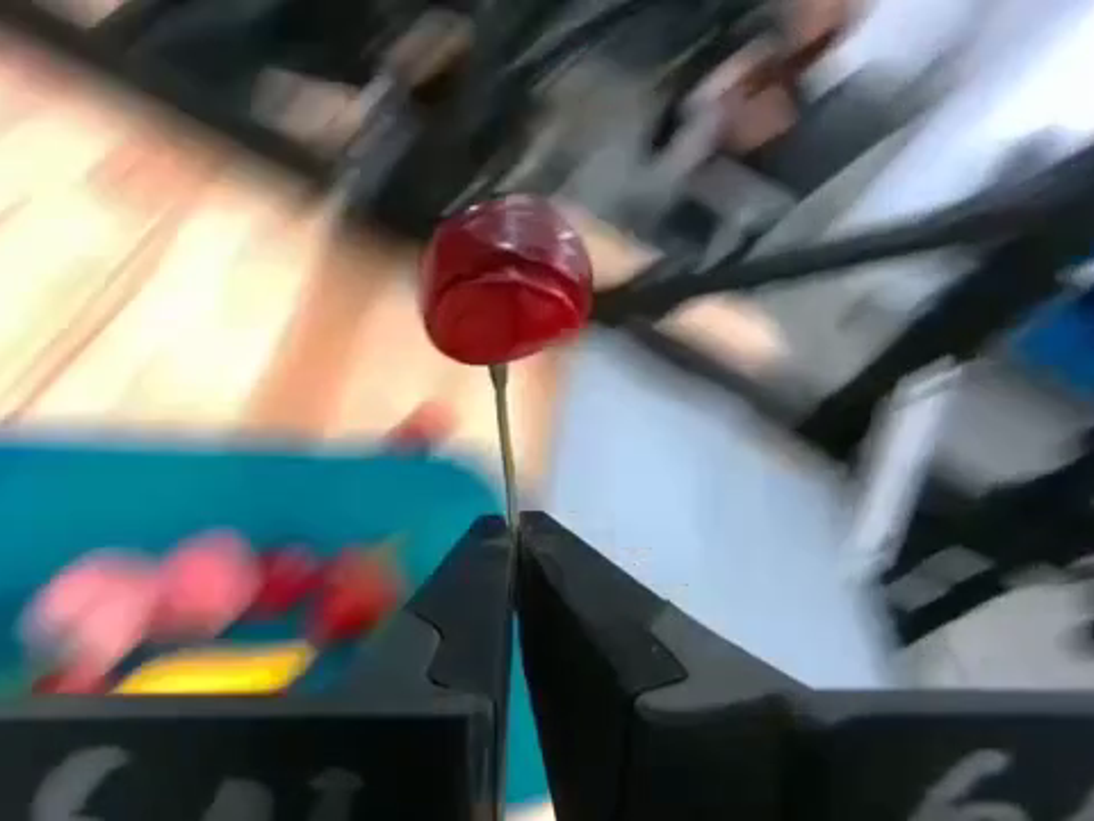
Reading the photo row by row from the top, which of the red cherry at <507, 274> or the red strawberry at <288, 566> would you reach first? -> the red cherry
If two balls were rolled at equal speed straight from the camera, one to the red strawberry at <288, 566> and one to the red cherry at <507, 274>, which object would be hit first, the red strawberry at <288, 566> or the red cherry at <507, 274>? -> the red cherry
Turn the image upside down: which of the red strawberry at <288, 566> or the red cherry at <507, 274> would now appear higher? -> the red strawberry
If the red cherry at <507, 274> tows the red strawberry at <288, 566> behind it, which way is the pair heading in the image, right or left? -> right
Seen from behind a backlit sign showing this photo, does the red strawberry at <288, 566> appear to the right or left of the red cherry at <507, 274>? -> right
